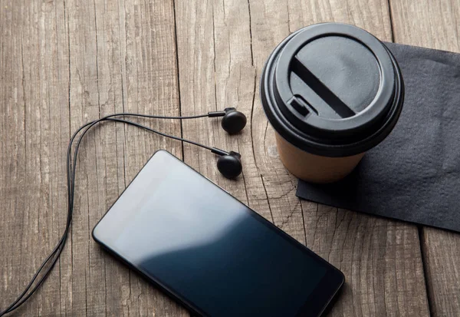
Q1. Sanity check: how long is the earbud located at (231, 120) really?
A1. 2.7 cm

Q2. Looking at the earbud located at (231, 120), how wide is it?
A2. 1.6 cm

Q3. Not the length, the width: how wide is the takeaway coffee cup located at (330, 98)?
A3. 9.5 cm

